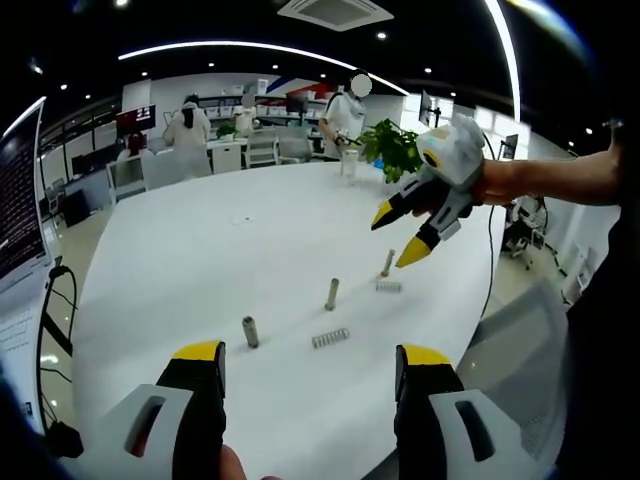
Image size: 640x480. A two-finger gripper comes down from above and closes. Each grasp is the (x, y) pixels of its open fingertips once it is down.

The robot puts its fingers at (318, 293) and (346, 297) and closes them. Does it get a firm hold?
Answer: Yes

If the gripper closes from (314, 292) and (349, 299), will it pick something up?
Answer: Yes

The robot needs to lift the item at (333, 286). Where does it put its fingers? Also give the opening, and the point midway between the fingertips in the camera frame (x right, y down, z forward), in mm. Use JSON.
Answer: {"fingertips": [[321, 293], [343, 296]], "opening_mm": 34, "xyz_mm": [26, 70, 315]}

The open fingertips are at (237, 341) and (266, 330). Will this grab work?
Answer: Yes

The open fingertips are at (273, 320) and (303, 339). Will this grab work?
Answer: No

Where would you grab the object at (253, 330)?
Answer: [[237, 337], [265, 331]]

